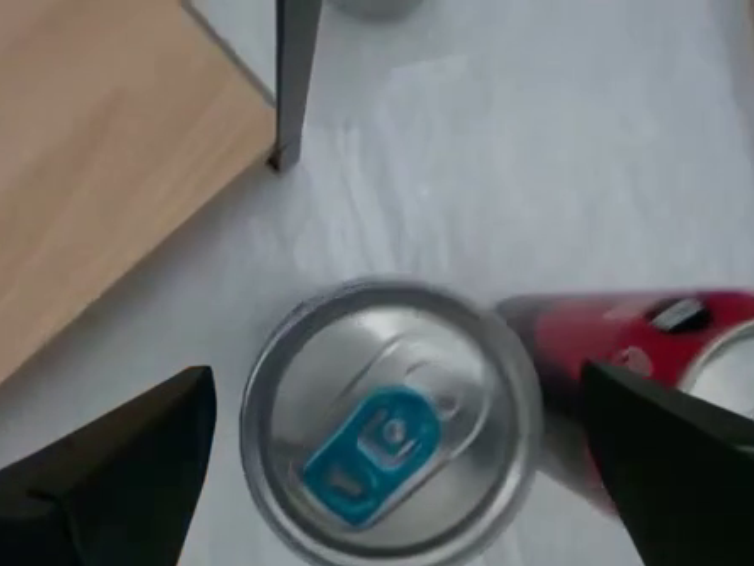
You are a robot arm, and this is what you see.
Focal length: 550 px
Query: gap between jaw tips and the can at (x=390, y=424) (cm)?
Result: 1.5 cm.
